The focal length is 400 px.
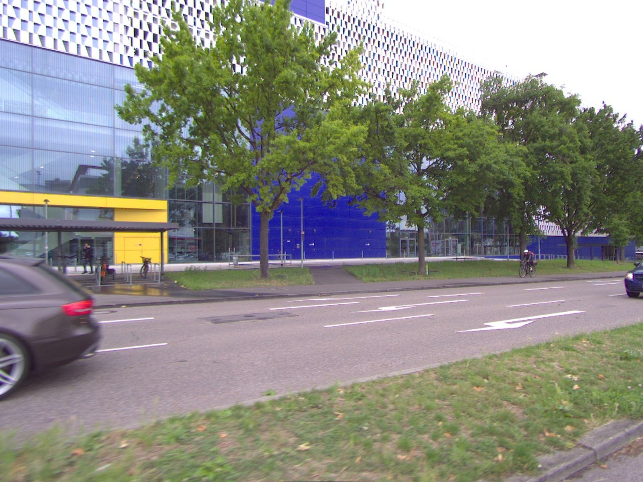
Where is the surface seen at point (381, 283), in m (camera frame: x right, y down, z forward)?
(2.86, 1.93, 18.65)

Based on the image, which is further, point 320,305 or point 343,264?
point 343,264

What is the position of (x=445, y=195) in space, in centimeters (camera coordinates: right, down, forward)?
(782, -275, 2480)

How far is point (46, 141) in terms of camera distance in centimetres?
2857

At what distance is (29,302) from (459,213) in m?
38.0

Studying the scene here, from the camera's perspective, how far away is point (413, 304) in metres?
10.9

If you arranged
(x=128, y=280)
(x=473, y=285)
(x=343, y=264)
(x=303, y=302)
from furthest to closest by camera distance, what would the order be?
1. (x=343, y=264)
2. (x=473, y=285)
3. (x=303, y=302)
4. (x=128, y=280)

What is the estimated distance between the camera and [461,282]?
20.8 metres

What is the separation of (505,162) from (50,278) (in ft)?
81.5

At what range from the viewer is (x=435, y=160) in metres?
25.4

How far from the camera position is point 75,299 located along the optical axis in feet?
13.7

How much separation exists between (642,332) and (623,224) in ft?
179

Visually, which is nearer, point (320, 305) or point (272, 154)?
point (320, 305)

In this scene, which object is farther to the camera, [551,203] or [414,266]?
[551,203]

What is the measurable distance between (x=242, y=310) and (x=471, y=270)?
69.1 ft

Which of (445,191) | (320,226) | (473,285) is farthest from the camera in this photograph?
(320,226)

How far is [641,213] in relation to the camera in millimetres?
48728

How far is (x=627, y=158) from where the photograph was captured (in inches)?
1393

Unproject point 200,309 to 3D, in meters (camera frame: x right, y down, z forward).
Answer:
(-3.21, 1.75, 10.51)

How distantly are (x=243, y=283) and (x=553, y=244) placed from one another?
65.8 meters

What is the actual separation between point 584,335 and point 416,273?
18.1 m

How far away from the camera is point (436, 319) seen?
8.10m

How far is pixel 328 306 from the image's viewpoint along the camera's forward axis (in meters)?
10.9
